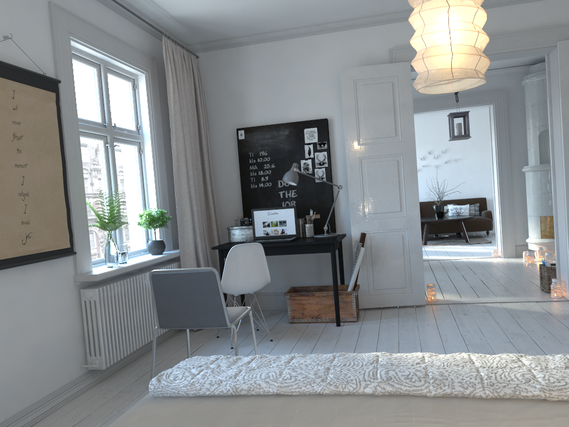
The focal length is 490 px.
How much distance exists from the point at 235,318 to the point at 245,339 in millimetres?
1178

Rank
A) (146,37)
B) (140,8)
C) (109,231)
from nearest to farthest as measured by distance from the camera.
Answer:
(109,231) → (140,8) → (146,37)

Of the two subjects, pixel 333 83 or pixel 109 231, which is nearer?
pixel 109 231

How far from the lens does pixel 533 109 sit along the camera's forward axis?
688 cm

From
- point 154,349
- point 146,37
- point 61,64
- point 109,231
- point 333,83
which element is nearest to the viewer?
point 154,349

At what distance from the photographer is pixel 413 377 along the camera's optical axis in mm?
1415

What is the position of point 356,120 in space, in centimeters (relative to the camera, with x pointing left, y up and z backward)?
(-69, 98, -473)

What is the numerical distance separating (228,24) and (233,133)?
42.2 inches

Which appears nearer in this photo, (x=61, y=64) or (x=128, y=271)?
(x=61, y=64)

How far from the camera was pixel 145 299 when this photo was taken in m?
3.85

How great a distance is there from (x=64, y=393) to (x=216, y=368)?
1.89 metres

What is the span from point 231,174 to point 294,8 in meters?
1.74

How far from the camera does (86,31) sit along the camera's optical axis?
3.53 meters

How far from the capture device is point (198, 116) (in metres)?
4.92

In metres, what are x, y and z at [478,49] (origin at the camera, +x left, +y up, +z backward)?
(-0.83, 0.74, -2.10)

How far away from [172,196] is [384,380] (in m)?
3.68

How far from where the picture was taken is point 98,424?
269cm

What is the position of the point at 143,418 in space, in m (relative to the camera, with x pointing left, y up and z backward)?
(0.41, -0.57, -1.44)

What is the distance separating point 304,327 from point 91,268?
6.17ft

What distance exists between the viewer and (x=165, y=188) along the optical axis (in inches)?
181

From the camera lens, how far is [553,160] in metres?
4.75

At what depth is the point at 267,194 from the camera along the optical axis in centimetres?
507

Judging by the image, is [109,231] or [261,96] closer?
[109,231]
